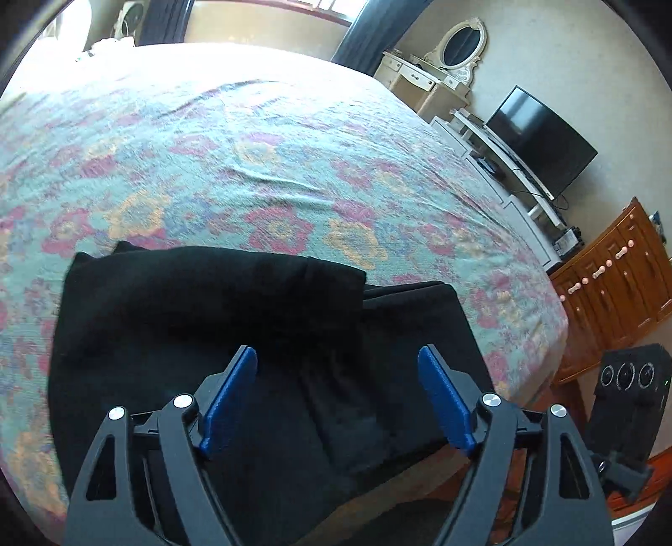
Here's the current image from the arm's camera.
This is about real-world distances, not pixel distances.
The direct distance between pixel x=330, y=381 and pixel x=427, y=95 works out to 249.7 cm.
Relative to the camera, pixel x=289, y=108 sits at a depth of 46.3 cm.
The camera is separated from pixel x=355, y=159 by 41.7 cm.
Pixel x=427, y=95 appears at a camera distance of 177.2 cm.
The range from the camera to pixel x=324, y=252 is 26.8 cm.
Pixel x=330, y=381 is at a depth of 17.2 cm.
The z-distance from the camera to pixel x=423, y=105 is 181.2 cm.
